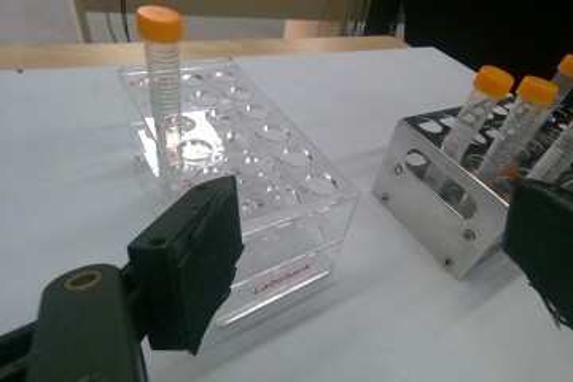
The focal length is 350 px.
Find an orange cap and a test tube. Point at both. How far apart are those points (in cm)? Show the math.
Orange cap: at (158, 19), depth ≈ 16.5 cm
Test tube: at (537, 91), depth ≈ 20.4 cm
Offset in the image plane ≈ 20.6 cm
Depth offset = 20.4 - 16.5 = 3.9 cm
Straight-line distance = √(offset in the image plane² + depth offset²) = √(20.6² + 3.9²) = 21.0 cm
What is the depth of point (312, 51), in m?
0.549
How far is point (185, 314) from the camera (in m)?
0.067
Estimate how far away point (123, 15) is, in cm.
126.0
